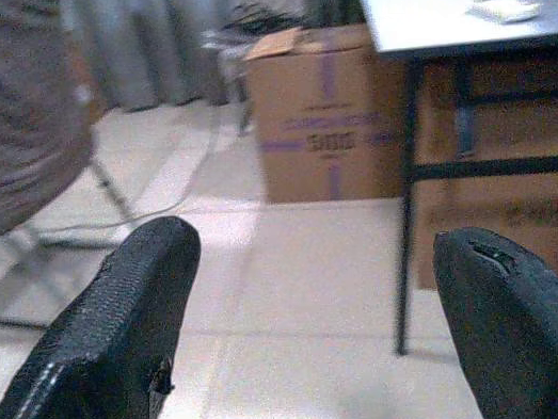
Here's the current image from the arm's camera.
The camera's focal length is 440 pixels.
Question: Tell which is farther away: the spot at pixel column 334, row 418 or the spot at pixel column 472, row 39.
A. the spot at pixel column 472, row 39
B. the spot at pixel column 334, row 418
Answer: B. the spot at pixel column 334, row 418

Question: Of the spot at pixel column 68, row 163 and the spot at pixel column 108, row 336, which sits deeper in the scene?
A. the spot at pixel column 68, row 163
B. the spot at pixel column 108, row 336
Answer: A. the spot at pixel column 68, row 163

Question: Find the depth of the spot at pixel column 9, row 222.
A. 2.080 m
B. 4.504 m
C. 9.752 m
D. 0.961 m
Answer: D. 0.961 m

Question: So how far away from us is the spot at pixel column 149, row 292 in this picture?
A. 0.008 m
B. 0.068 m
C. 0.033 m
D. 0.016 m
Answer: B. 0.068 m

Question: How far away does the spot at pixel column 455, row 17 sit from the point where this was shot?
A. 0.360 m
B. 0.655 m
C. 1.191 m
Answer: B. 0.655 m

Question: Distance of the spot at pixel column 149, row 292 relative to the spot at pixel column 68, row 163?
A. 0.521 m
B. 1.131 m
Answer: B. 1.131 m

